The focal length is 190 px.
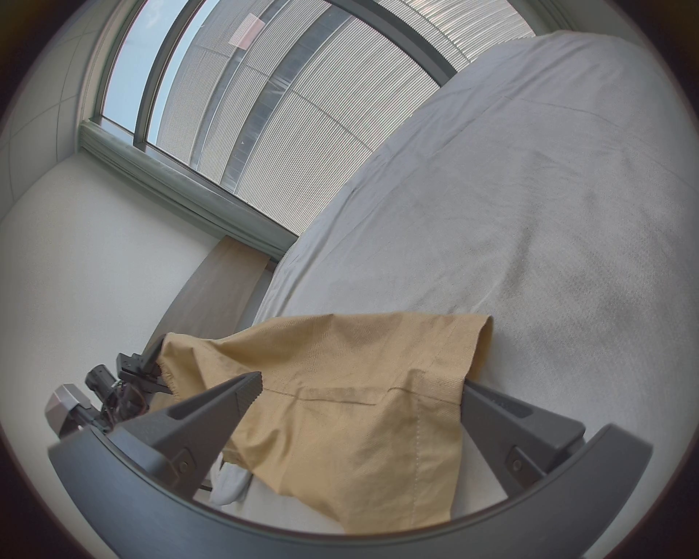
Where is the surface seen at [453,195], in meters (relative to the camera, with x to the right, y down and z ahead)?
(0.135, -0.107, 0.211)

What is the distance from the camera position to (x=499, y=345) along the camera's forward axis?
0.334ft

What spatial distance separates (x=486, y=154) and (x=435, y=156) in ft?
0.420

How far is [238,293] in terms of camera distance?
3.555 ft

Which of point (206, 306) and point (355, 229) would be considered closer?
point (355, 229)

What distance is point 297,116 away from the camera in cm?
84.5

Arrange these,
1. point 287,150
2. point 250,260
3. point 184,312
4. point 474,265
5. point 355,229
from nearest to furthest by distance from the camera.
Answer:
1. point 474,265
2. point 355,229
3. point 184,312
4. point 287,150
5. point 250,260

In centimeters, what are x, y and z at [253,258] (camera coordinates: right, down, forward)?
(-69.1, -15.5, 129.5)

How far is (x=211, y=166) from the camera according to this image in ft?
3.404

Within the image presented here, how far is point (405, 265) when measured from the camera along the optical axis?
0.228 m

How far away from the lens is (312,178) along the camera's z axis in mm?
1095

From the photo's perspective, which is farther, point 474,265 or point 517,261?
point 474,265

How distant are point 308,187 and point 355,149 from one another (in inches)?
14.85

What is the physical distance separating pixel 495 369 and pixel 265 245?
1.431 meters

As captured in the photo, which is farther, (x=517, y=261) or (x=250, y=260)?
(x=250, y=260)

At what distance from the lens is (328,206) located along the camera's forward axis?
3.104 ft

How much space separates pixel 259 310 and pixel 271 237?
53.9 centimetres

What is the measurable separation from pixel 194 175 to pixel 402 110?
144.7 centimetres

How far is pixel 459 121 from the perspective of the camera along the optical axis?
0.929 feet

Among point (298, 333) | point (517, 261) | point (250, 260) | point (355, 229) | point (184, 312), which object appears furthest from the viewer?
point (250, 260)

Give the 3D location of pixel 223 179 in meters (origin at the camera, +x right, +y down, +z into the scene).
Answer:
(-0.894, -0.717, 1.103)

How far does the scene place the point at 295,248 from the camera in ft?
3.755

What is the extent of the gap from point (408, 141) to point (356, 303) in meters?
0.516
